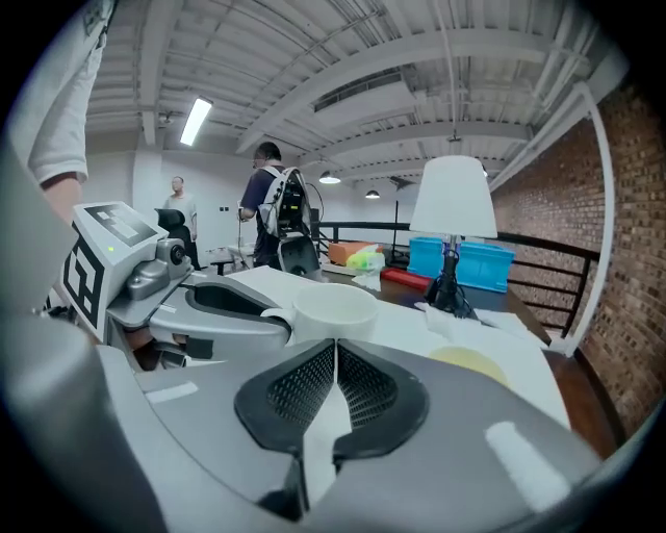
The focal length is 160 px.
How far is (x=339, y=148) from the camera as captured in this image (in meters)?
3.358

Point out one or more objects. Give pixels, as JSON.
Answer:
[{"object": "yellow cup", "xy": [474, 364]}]

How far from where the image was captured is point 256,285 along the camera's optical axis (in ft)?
1.036

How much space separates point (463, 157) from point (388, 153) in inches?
181.38

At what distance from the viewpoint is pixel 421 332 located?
0.271m

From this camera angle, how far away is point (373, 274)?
57.5 centimetres

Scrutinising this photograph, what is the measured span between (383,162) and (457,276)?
5.103 m

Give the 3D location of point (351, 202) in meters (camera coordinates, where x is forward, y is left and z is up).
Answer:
(5.518, -0.591, 2.188)

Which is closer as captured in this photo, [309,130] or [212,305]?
[212,305]

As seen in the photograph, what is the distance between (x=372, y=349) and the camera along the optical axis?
9.0 cm

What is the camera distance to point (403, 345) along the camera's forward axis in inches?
9.61

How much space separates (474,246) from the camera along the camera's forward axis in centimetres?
45.7

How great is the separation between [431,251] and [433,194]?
0.311 meters

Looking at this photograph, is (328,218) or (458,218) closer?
(458,218)

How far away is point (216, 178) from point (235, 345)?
4.213 m

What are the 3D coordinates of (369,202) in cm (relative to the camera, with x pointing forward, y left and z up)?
(547.7, -127.7, 219.2)

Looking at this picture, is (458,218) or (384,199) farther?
(384,199)

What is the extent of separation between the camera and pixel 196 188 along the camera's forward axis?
8.217 ft
